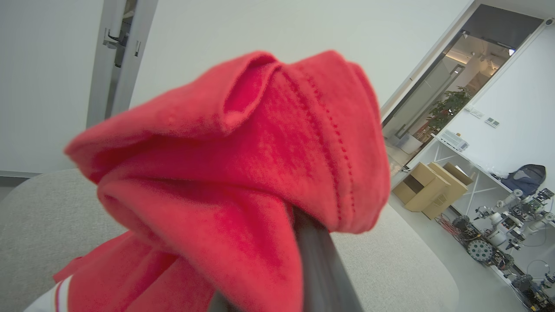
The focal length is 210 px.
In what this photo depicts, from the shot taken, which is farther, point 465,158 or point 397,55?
point 465,158

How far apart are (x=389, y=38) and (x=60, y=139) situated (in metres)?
1.06

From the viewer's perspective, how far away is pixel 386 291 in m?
0.50

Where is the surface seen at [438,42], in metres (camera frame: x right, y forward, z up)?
(0.676, 0.865, 0.470)

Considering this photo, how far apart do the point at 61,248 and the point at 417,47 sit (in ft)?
3.78

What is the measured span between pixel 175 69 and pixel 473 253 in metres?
3.11

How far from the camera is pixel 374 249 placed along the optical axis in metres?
0.59

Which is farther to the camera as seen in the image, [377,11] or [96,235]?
[377,11]

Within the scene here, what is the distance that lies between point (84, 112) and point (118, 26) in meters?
0.24

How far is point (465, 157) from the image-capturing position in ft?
8.87

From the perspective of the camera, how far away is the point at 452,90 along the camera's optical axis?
3441 millimetres

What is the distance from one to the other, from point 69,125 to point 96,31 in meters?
0.26

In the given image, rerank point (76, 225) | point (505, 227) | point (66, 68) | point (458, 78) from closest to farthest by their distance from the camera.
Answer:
point (76, 225) → point (66, 68) → point (505, 227) → point (458, 78)

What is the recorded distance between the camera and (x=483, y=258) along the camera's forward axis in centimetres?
209.9

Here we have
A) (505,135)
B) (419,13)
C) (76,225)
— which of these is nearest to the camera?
(76,225)

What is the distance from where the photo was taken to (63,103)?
491 millimetres

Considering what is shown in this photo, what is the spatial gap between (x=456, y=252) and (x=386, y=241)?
210.4 centimetres

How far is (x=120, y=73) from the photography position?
0.51 meters

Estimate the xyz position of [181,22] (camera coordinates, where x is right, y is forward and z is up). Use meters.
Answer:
(-0.222, 0.484, 0.306)

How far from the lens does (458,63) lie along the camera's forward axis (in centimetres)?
338.4

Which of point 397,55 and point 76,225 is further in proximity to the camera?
point 397,55

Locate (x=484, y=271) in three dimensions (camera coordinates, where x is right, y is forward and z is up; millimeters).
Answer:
(2087, 2019, -1176)

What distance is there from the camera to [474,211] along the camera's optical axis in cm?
256.9
